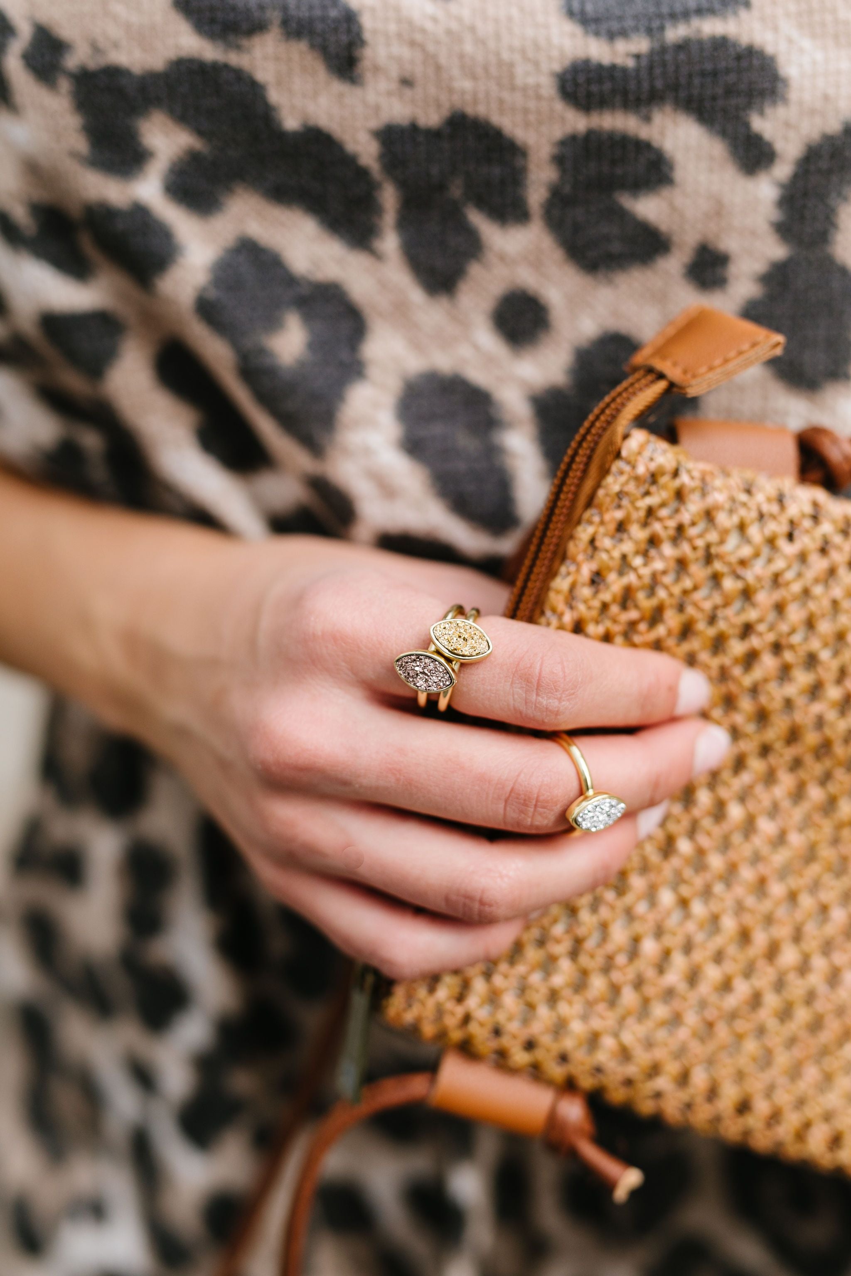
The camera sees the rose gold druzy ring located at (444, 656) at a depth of 7 in.
